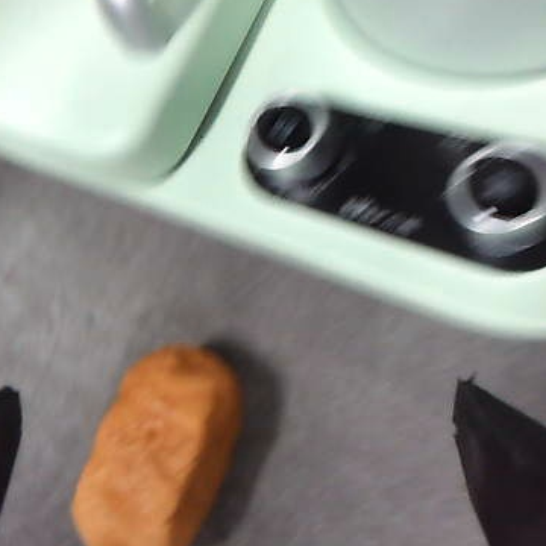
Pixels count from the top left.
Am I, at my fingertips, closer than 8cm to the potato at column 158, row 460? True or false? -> False
